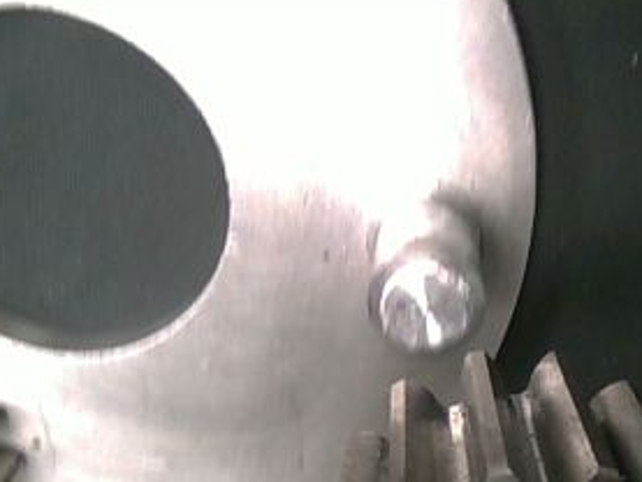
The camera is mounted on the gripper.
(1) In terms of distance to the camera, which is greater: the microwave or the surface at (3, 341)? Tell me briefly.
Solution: The camera can't see the microwave from here.
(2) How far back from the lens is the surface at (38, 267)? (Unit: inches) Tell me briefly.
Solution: 5.7 inches from the camera.
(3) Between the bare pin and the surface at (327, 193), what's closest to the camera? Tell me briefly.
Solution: Going with the bare pin.
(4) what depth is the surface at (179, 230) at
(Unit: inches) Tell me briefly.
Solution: Roughly 5.5 inches.
